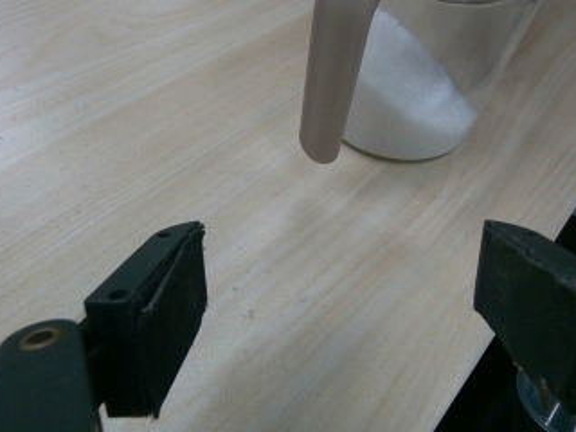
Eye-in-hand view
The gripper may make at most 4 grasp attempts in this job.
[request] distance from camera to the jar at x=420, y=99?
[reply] Approximately 15.5 centimetres.
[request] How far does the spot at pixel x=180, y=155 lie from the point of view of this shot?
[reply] Approximately 17.6 centimetres.
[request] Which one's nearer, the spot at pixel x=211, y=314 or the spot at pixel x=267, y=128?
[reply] The spot at pixel x=211, y=314.
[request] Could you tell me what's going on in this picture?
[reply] Two dark gripper fingers reach over a pale wood-grain surface. Beyond them stands a see-through container with white contents and a greyish-beige handle-like piece beside it. The surface ends at a dark area on the right.
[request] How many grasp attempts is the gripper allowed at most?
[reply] It is allowed at most 4 grasp attempts.
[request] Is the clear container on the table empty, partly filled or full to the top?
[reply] It is partly filled, with the contents sloping up one side.
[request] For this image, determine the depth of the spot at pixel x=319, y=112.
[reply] Approximately 13.0 centimetres.
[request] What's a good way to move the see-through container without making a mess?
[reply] Keep it upright and move slowly.
